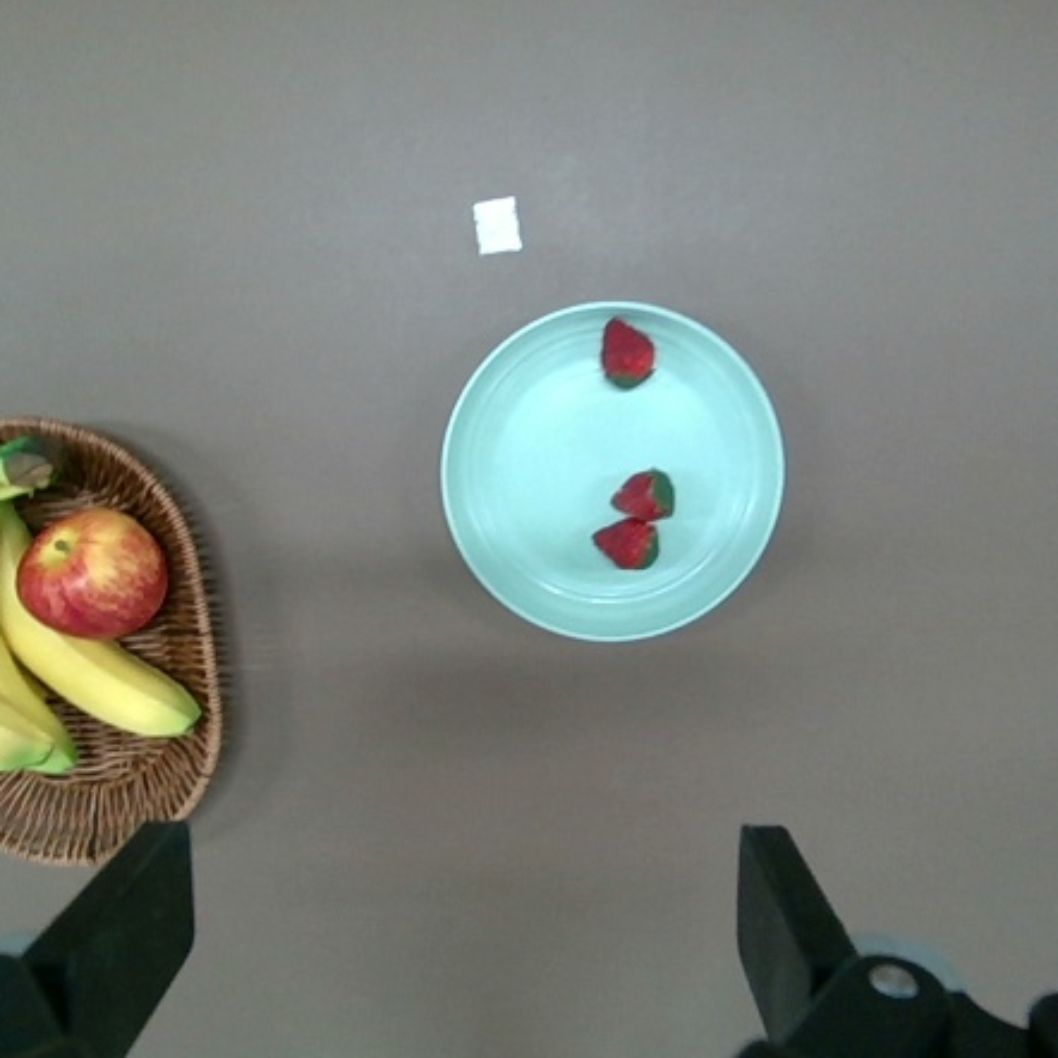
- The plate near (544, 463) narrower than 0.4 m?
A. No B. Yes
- B.
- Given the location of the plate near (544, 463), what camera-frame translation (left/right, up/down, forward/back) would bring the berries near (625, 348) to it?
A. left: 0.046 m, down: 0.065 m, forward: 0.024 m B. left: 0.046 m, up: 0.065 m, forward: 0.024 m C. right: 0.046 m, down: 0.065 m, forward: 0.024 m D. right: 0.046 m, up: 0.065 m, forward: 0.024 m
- A.
